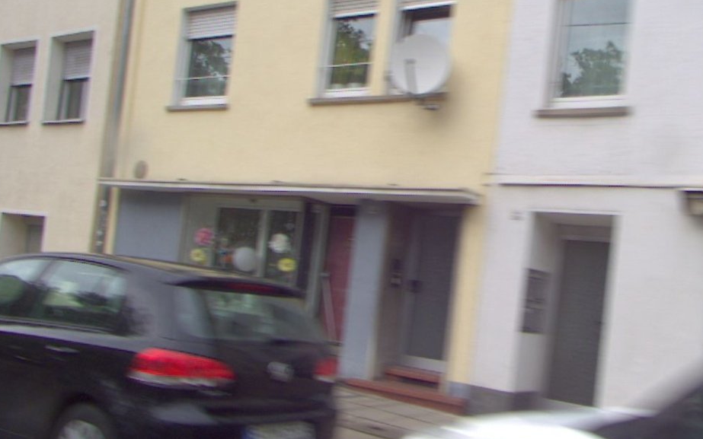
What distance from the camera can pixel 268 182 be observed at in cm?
1101

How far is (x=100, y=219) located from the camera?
43.7ft

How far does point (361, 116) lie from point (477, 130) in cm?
181

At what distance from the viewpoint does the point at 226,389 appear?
455cm

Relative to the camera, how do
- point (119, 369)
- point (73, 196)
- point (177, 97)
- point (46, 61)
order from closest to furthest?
point (119, 369) → point (177, 97) → point (73, 196) → point (46, 61)

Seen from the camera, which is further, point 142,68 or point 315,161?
point 142,68

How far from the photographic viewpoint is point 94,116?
13615mm

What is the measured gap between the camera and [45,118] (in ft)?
48.3

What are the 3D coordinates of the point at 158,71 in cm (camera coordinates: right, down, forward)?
(-294, -220, 1292)

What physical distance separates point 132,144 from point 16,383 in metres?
8.43

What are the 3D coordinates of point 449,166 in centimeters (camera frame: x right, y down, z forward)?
(119, -62, 906)

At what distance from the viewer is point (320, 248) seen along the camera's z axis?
35.0 ft

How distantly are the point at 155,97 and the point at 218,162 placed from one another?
75.0 inches

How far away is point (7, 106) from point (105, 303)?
1204 centimetres

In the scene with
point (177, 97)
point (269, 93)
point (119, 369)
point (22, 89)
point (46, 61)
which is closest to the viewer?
point (119, 369)

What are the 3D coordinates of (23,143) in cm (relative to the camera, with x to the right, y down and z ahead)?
(-578, -124, 1501)

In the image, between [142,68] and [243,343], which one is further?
[142,68]

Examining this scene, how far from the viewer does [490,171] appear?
8680 millimetres

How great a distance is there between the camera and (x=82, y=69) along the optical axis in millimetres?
14555

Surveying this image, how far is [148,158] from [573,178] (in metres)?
7.34

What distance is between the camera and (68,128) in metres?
14.1

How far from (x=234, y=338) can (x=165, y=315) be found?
0.86m

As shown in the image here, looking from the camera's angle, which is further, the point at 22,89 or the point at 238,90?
the point at 22,89
